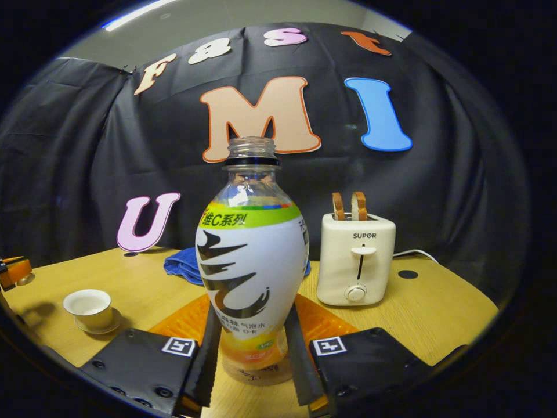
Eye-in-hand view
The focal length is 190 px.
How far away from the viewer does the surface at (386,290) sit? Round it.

approx. 32 centimetres

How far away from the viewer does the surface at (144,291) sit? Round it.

approx. 30 centimetres

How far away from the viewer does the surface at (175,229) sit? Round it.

approx. 68 centimetres

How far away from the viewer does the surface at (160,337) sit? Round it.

approx. 6 centimetres

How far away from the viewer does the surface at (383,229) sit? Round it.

approx. 26 centimetres

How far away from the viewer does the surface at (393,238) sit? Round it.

approx. 26 centimetres

